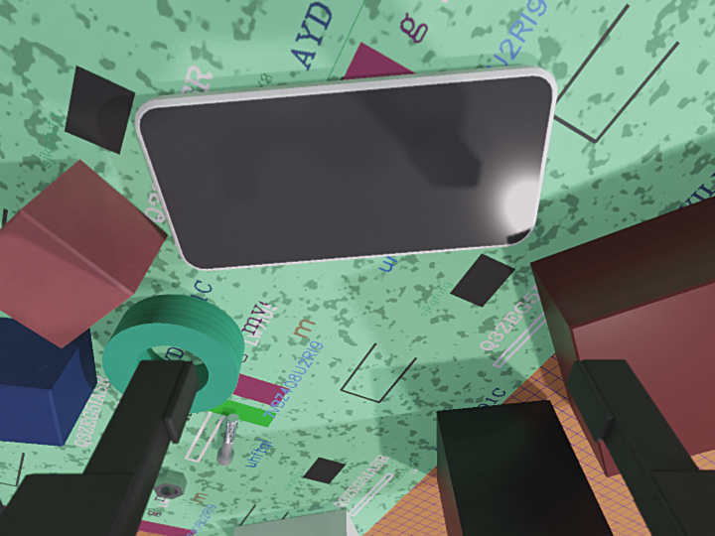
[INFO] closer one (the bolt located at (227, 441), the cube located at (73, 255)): the cube
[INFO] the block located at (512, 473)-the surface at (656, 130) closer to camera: the surface at (656, 130)
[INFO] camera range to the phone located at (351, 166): 16.4cm
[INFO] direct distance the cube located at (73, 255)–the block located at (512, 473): 20.7cm
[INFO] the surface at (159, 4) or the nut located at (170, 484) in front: the surface at (159, 4)
